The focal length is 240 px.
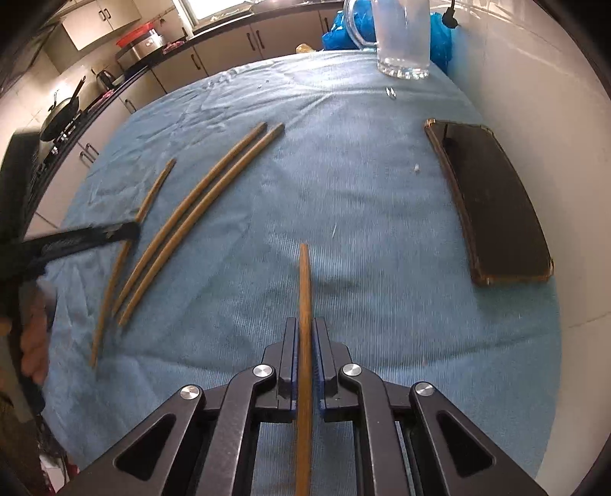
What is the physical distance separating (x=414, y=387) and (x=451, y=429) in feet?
0.070

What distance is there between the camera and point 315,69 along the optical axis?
26.4 cm

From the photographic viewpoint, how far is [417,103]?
19.2cm

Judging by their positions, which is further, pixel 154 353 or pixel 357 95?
pixel 357 95

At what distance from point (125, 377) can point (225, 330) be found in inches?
4.29

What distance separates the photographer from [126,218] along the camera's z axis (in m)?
0.208

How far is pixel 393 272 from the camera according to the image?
13.1 centimetres

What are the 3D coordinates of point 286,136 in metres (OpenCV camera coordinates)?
(-0.014, -0.120, 0.199)

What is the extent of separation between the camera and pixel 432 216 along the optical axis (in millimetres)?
140

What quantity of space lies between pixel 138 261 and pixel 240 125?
17.9 cm

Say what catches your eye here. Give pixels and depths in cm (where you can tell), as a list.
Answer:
- white wall (535, 95)
- dark phone (492, 206): 12.4 cm
- glass mug (401, 38)

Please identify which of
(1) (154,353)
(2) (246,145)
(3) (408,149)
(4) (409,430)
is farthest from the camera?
(2) (246,145)

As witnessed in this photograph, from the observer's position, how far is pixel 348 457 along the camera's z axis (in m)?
0.092

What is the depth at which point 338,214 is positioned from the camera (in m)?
0.154

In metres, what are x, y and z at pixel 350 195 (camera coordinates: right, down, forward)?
(0.035, -0.047, 0.158)

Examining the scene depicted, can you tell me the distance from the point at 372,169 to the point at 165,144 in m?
0.277

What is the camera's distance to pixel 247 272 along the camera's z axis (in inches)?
5.90

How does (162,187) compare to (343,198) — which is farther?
(162,187)
